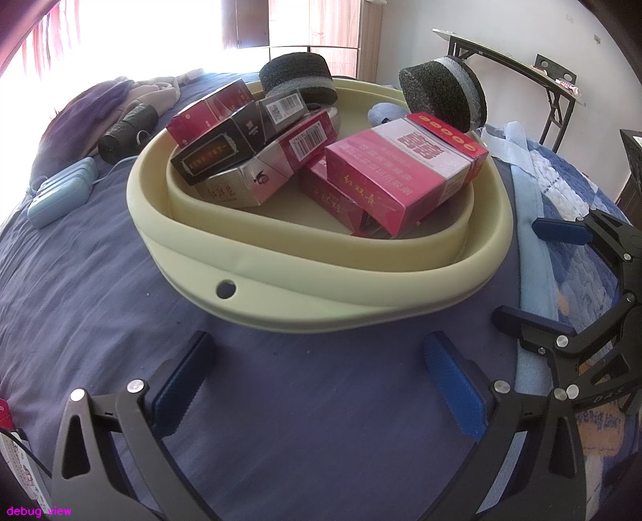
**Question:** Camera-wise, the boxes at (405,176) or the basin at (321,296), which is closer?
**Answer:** The basin is in front.

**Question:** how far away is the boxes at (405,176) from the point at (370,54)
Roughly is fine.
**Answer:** Best guess: 1.70 m.

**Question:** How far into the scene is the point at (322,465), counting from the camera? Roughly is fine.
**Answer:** I'd say 0.07 m.

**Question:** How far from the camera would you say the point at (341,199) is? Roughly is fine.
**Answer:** Close to 0.12 m.

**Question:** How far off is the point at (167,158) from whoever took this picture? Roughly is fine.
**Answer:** Estimated at 0.13 m.

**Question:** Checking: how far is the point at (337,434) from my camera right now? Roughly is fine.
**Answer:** About 0.08 m from the camera.

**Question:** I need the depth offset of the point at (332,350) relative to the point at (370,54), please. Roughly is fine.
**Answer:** Roughly -1.03 m.

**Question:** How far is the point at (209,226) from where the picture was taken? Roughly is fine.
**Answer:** Somewhere near 0.10 m.

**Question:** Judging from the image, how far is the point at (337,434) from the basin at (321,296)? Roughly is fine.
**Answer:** 0.06 m

